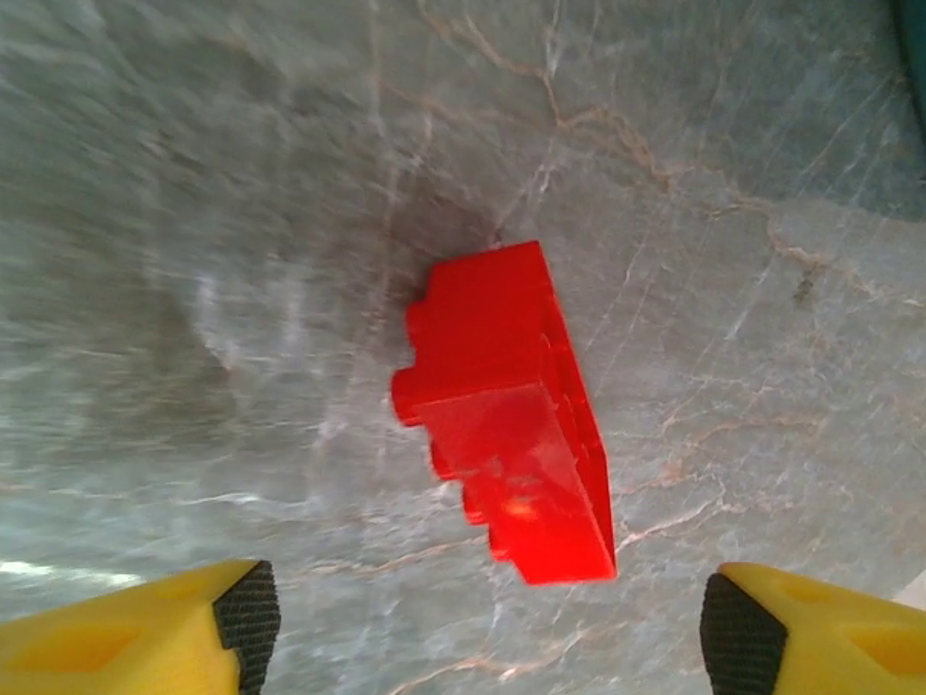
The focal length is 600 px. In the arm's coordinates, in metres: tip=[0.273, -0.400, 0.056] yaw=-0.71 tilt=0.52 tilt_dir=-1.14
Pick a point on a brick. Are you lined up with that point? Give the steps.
Brick: at (512, 413)
Where the gripper would land: (396, 432)
Error right in the picture ≈ 0.009 m
Error up in the picture ≈ 0.028 m
Picture right, in the arm's axes = (cos(yaw), sin(yaw)) = (cos(-0.71), sin(-0.71)) = (0.758, -0.652)
Picture up, in the arm's axes = (-sin(yaw), cos(yaw)) = (0.652, 0.758)
Move = error right * picture right + error up * picture up = 0.009 * (0.758, -0.652) + 0.028 * (0.652, 0.758) = (0.025, 0.015) m
New position = tip + move = (0.273, -0.400) + (0.025, 0.015) = (0.298, -0.385) m
Distance to move = sqrt(0.025^2 + 0.015^2) = 0.029 m
Lined up (within 0.02 m)? 0.029 >= 0.02, so no
